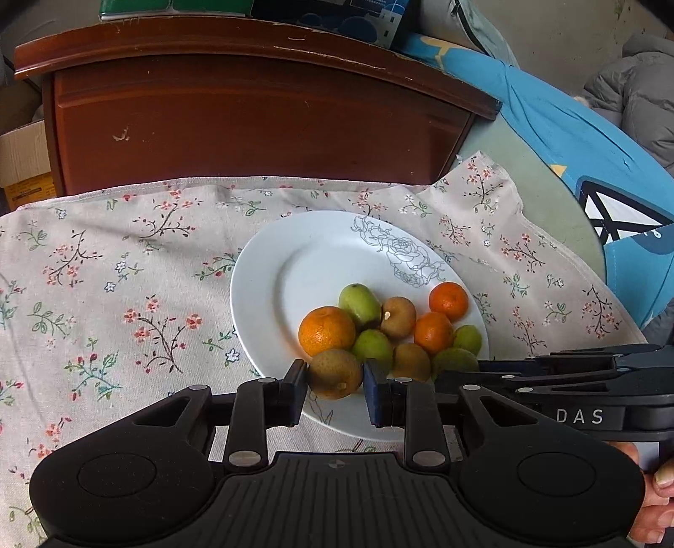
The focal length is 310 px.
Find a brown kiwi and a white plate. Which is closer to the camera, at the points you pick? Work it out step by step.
Brown kiwi: at (335, 373), depth ≈ 15.3 cm
White plate: at (270, 278), depth ≈ 21.8 cm
Depths: 15.3 < 21.8
Closer to the camera: brown kiwi
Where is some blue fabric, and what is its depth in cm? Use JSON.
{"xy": [569, 139], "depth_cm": 23.9}
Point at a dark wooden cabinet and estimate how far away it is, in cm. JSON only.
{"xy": [253, 114], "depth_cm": 22.8}
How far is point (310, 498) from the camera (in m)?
0.049
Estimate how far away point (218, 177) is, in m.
0.261
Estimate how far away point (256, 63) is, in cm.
19.0
